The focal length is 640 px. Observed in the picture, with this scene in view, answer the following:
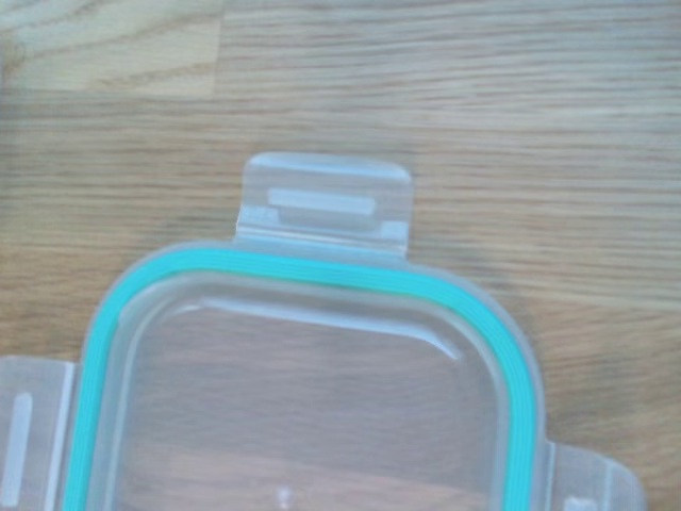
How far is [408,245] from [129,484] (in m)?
0.105

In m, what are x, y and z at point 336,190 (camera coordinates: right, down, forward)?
(-0.004, -0.020, 0.183)

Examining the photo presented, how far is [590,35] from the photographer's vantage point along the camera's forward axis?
17.6 centimetres

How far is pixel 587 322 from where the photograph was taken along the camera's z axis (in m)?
0.168

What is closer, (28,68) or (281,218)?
(281,218)

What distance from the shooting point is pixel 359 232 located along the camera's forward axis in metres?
0.180

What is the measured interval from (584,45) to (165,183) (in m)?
0.126

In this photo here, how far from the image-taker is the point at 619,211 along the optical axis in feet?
0.557

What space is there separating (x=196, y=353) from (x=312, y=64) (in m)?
0.091

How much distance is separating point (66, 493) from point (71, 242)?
0.239 feet

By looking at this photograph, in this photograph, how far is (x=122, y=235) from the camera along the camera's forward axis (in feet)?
0.634

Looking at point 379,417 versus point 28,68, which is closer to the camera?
point 379,417

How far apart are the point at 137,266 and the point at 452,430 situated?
0.336ft

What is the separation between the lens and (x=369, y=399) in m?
0.174

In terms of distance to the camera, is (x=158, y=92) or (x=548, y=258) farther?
(x=158, y=92)

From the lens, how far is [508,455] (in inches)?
6.51

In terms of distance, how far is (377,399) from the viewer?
174 mm

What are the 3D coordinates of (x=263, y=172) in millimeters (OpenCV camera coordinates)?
(-25, -25, 187)

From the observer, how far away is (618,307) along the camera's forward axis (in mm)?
167

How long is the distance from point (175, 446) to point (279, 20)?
12.8 cm

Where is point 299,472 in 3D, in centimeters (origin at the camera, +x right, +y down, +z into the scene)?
(-1.4, 5.8, 17.6)
